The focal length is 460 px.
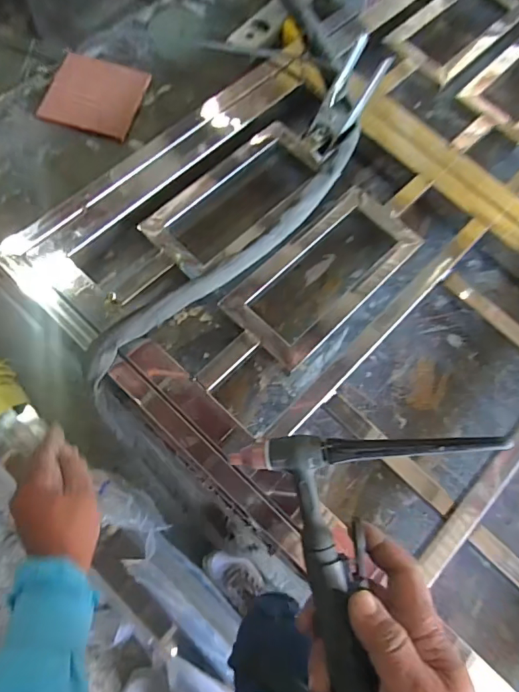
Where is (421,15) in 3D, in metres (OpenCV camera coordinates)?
(0.260, -0.532, 0.789)

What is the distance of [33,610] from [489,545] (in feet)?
1.58

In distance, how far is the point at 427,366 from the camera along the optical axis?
2.081 ft

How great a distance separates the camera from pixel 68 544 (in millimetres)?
402

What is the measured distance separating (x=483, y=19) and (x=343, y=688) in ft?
3.35

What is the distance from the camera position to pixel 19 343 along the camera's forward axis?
1325 millimetres

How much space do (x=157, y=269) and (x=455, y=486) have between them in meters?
0.46

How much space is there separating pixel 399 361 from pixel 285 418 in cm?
19.4

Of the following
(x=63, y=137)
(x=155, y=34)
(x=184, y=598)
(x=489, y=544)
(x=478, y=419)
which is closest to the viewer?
(x=489, y=544)

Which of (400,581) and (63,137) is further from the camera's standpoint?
(63,137)

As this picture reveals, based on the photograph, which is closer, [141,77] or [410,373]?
[410,373]

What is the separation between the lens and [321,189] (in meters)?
0.63

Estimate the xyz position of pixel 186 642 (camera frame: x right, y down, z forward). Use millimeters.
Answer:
(-154, 625, 929)

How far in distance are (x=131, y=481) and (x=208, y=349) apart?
0.73m

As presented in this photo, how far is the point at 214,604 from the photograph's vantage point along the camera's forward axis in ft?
3.26

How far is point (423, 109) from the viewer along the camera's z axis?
2.625ft

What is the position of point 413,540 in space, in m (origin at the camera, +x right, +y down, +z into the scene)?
(0.186, 0.235, 0.550)

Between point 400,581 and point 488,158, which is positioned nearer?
point 400,581

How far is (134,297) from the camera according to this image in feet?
1.92

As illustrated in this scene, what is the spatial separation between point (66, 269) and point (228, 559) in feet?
2.59

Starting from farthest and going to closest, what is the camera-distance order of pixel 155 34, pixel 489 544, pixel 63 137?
pixel 155 34 → pixel 63 137 → pixel 489 544

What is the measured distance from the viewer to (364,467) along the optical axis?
0.58 metres

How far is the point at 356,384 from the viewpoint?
619 millimetres
